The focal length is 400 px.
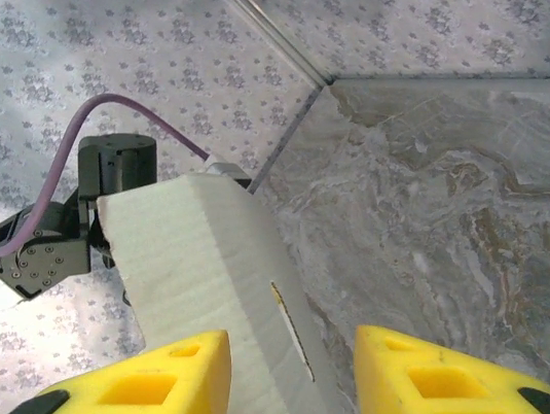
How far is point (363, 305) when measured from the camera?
1.661 ft

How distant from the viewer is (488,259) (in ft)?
1.373

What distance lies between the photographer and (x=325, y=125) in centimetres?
77.5

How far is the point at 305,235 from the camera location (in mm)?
656

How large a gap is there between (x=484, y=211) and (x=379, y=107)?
11.75 inches

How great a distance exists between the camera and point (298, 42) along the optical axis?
0.810m

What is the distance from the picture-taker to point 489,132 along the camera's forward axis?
1.620 ft

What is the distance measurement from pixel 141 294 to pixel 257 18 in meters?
0.756

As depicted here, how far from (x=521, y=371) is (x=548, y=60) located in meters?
0.358

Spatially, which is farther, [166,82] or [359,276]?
[166,82]

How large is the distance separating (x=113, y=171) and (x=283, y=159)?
49.9cm

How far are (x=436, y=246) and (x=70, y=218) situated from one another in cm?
39.7

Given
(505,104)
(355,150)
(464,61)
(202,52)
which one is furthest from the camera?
(202,52)

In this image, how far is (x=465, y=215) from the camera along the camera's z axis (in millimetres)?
463

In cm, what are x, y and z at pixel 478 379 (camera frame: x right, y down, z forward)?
(3.4, 2.8, 6.6)

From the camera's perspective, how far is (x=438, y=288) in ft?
1.458

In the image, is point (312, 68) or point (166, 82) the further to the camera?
point (312, 68)

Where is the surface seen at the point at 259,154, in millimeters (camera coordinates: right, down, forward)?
(-33, -114, 878)

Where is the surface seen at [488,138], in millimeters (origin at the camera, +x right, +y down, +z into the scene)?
(268, -86, 490)

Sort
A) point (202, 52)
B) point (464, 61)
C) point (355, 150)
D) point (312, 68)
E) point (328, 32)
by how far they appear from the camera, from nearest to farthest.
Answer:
1. point (464, 61)
2. point (355, 150)
3. point (328, 32)
4. point (202, 52)
5. point (312, 68)

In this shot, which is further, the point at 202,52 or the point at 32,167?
the point at 202,52

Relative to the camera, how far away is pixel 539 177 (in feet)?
1.378

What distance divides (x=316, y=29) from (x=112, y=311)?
675 millimetres
